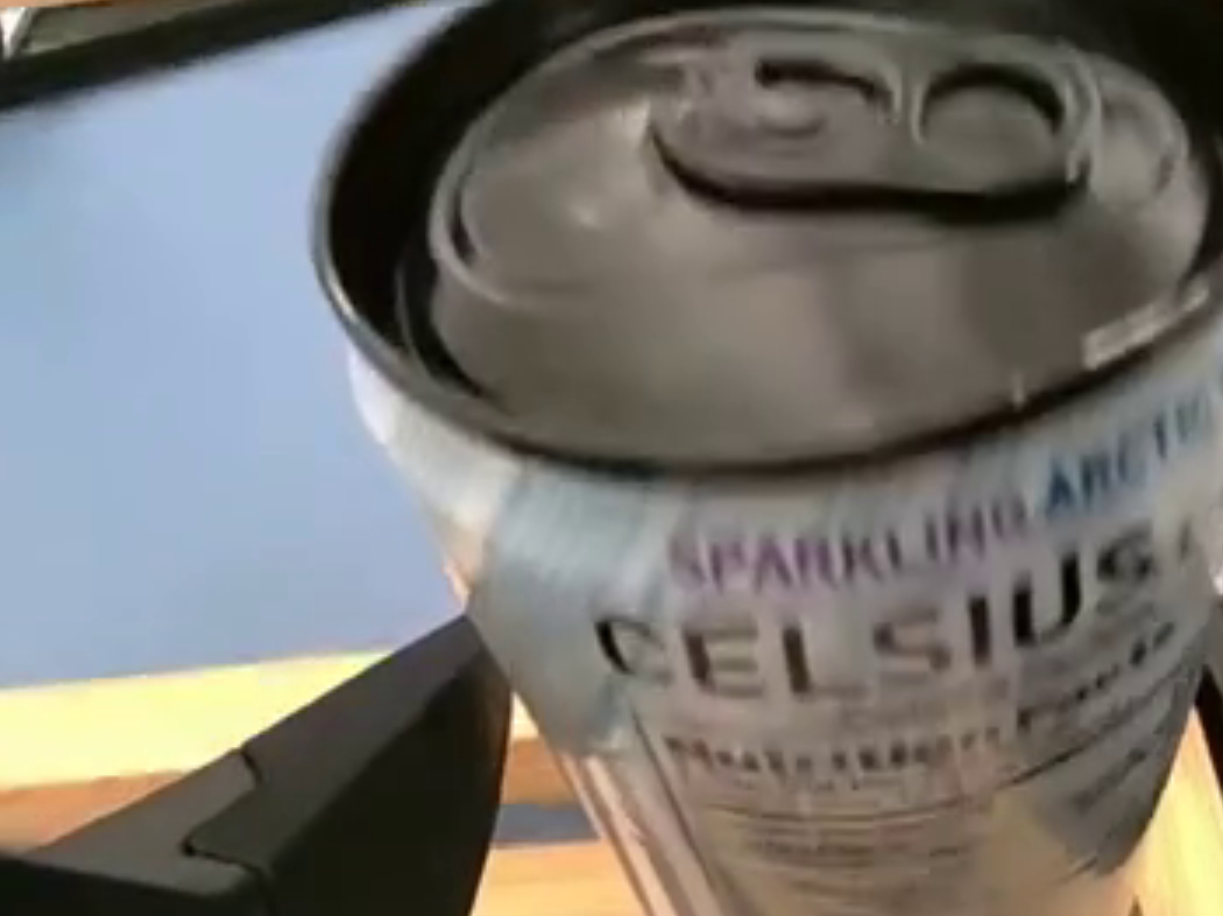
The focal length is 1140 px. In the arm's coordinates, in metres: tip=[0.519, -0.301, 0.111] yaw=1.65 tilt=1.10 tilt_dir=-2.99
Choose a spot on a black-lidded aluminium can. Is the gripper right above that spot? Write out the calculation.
Black-lidded aluminium can: at (812, 235)
Spot straight below the gripper: (881, 666)
Offset right in the image: about -0.001 m
Offset up in the image: about 0.000 m
Image right, in the arm's axes = (cos(yaw), sin(yaw)) = (cos(1.65), sin(1.65)) = (-0.079, 0.997)
Image up, in the arm's axes = (-sin(yaw), cos(yaw)) = (-0.997, -0.079)
Move = offset right * image right + offset up * image up = -0.001 * (-0.079, 0.997) + 0.000 * (-0.997, -0.079) = (0.000, -0.001) m
Goal = tip + move = (0.519, -0.301) + (0.000, -0.001) = (0.519, -0.302) m
Distance to move = sqrt(0.000^2 + (-0.001)^2) = 0.001 m
Lined up (within 0.02 m)? 0.001 < 0.02, so yes
